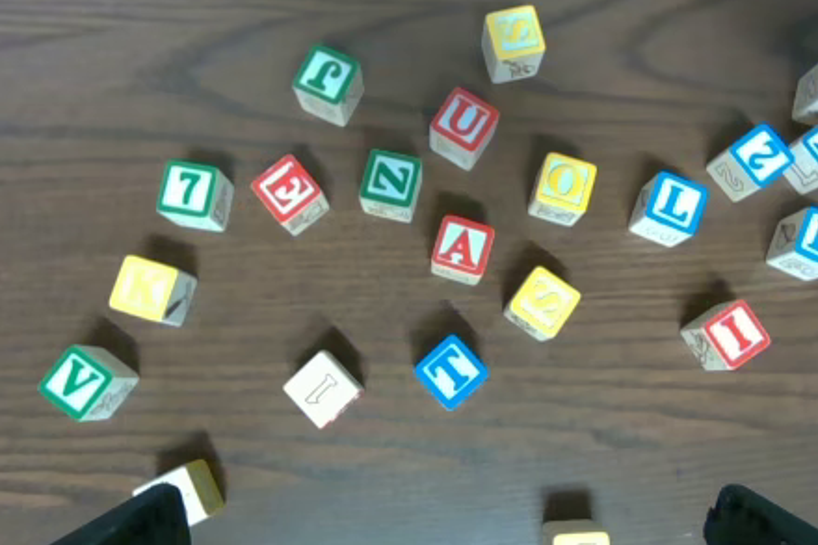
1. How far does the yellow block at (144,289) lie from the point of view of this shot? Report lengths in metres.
0.326
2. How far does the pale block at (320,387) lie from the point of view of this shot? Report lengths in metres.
0.323
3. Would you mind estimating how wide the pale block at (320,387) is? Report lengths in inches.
1.2
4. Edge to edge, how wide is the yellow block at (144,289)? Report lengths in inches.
1.2
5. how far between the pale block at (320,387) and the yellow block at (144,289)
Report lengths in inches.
4.3
